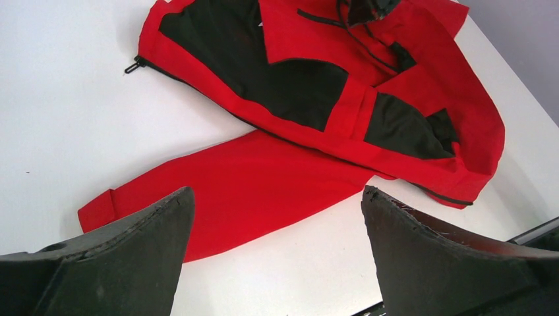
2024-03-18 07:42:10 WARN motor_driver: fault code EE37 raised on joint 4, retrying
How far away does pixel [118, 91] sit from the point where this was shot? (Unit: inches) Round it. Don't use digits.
Seventeen inches.
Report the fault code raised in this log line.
The fault code raised is EE37.
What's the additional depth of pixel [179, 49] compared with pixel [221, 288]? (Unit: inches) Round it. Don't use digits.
Three inches.
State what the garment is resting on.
The garment is lying on a white surface.
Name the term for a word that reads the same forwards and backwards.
A palindrome
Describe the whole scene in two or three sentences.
A red and black garment, which looks like a jacket, is spread out on a pale surface. Two dark gripper fingers reach in from the bottom of the view. A zipper pull is visible at one end of the garment's edge.
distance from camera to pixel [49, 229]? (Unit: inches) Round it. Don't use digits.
Thirteen inches.
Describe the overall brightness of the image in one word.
Bright
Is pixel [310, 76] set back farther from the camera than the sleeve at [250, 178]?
Yes.
